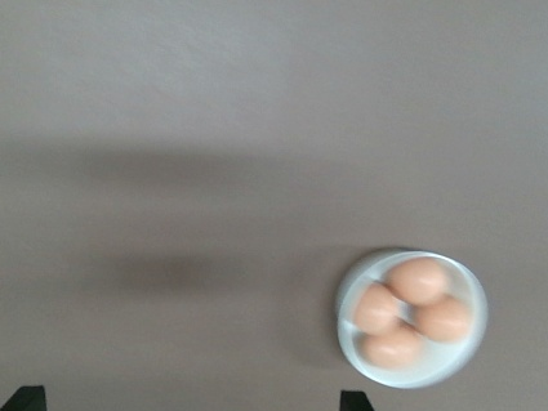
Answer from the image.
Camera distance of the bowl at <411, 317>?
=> About 0.440 meters
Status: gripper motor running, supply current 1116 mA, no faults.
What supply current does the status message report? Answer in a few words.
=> 1116 mA
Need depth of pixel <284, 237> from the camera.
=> About 0.429 meters
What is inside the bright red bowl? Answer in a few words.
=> The bowl is white; it holds eggs.
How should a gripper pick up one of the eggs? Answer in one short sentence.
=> Grip it gently and lift it slowly so the shell doesn't crack.
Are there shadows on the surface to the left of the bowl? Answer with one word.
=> Yes
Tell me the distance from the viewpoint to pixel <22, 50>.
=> About 0.360 meters
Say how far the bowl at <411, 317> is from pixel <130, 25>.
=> About 0.333 meters
